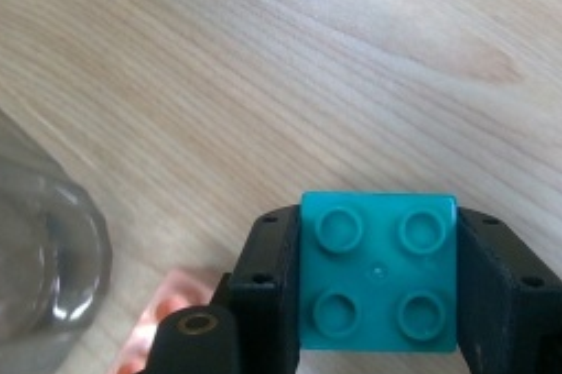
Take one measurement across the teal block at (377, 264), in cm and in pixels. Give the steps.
Real size ≈ 3.1 cm
Endpoints: (377, 194), (377, 350)
Size in pixels = 350 - 194 = 156 px
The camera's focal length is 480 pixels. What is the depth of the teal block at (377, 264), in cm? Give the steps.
Distance = focal length · real size / size in pixels = 480 · 3.1 / 156 = 9.5 cm
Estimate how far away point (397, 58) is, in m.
0.13
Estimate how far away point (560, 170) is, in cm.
11.9
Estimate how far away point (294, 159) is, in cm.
12.8
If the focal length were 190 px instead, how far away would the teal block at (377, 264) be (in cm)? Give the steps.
Distance = focal length · real size / size in pixels = 190 · 3.1 / 156 = 3.8 cm
